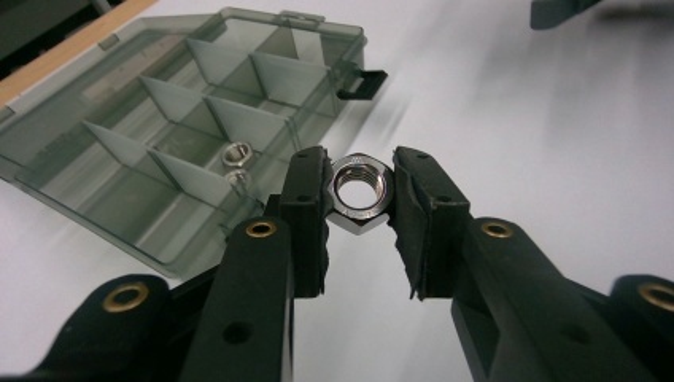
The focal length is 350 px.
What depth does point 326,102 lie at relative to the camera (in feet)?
0.72

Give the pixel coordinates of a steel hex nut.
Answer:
(361, 191)

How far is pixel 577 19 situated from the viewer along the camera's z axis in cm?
28.6

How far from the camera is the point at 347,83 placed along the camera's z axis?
0.735ft

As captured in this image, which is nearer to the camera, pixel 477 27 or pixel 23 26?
pixel 477 27

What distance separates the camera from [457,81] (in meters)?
0.26

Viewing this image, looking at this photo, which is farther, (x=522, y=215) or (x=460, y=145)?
(x=460, y=145)

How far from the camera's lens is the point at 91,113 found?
0.22m

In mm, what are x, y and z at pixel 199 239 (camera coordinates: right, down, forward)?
(-61, 22, 154)

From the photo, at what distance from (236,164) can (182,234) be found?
5.6 cm

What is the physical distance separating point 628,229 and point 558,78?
0.12 meters

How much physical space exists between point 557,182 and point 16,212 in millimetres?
348

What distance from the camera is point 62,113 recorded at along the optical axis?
0.29 m

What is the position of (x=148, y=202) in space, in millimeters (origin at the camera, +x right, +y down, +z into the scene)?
(-121, 8, 221)

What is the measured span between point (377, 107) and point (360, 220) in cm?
17.0

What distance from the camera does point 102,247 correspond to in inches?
8.22

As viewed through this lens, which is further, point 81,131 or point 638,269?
point 81,131

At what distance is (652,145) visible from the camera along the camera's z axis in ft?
0.66
